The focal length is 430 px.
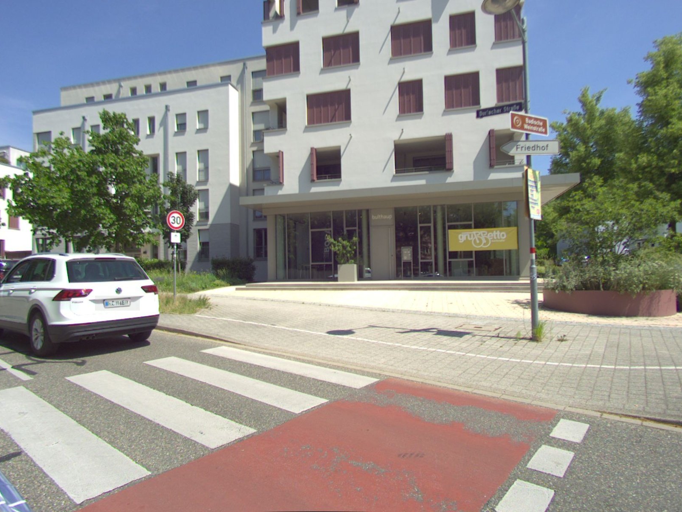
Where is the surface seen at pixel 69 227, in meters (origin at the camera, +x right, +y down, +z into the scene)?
(-9.78, -1.01, 14.80)

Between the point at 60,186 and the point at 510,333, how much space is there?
17118mm

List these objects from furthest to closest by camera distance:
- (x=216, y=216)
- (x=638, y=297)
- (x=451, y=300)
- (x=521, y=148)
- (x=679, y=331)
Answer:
(x=216, y=216), (x=451, y=300), (x=638, y=297), (x=679, y=331), (x=521, y=148)

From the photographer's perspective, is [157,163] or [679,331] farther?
[157,163]

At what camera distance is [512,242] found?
19.8 metres

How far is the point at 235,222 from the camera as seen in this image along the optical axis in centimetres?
3080

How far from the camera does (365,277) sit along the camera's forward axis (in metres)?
21.3

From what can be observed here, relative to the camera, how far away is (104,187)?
1480cm

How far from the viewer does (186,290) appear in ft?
62.7

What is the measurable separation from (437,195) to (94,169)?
14.5 m

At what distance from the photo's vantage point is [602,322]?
9664 mm

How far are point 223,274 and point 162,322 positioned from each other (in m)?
19.3

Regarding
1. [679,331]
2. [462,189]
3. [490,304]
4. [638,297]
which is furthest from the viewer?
[462,189]

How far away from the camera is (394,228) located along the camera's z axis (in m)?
21.0

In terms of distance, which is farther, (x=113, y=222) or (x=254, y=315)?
(x=113, y=222)

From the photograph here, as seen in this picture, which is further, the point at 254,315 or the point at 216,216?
the point at 216,216

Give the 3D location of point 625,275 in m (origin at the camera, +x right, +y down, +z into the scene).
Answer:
(6.64, 0.44, 10.30)

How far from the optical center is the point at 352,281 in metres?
19.8

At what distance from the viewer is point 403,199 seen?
20734 millimetres

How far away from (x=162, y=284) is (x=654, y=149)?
2539 centimetres

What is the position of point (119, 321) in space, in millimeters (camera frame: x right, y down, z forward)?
(-3285, 941, 6154)

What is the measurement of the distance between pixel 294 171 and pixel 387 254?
21.2 ft

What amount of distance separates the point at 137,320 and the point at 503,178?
58.1 ft
